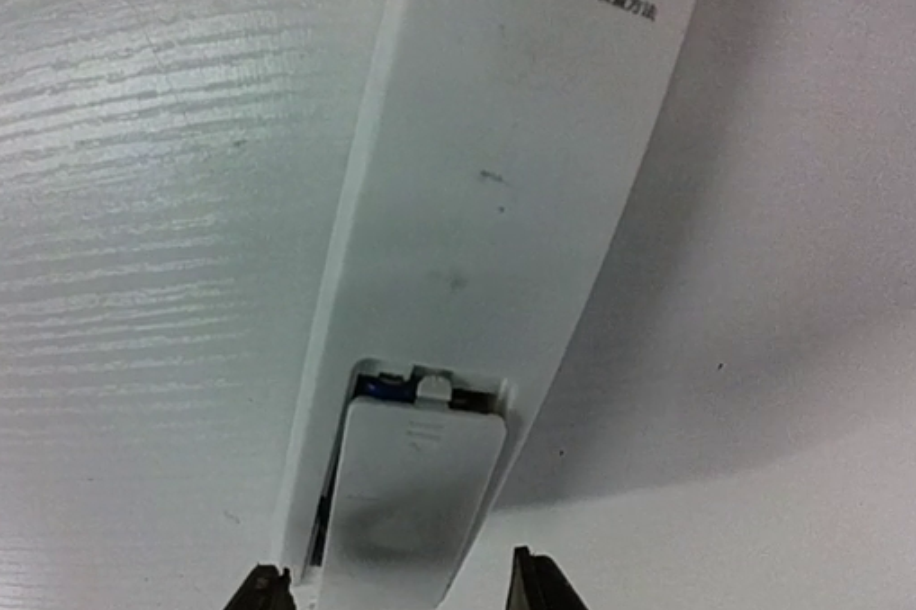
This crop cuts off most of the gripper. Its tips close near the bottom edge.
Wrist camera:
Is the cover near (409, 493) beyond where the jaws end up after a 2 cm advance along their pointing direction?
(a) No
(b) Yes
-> (a)
